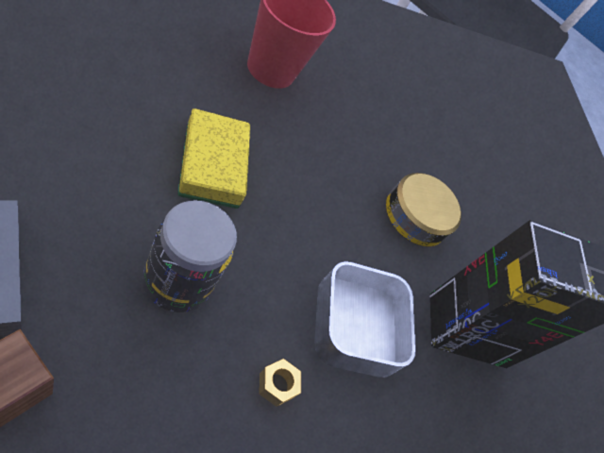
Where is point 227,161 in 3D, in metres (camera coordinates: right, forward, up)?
(-0.075, 0.559, 0.065)

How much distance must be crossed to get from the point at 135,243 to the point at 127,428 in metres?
0.163

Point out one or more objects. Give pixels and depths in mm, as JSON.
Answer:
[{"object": "nut", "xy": [289, 377], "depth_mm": 485}, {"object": "box", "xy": [520, 297], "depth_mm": 470}, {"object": "tray", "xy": [364, 321], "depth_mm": 553}, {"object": "sponge", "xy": [215, 159], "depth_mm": 554}]

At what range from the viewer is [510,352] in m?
0.560

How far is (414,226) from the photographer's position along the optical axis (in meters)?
0.612

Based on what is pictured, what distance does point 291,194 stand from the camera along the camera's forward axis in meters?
0.605

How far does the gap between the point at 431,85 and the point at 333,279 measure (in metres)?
0.420

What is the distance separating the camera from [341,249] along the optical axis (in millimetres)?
592

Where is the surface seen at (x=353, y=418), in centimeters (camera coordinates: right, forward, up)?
(4.6, 49.8, -17.3)

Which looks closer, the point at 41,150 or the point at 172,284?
the point at 172,284

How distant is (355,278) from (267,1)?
0.337 meters

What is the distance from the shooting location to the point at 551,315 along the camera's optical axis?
1.607ft

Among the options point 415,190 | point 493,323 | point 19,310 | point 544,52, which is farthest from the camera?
point 544,52

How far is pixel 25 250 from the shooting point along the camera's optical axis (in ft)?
1.521

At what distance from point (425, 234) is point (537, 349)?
163mm

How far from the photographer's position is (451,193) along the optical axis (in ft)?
2.141

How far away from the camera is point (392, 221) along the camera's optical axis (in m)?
0.633

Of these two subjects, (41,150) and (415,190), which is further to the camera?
(415,190)
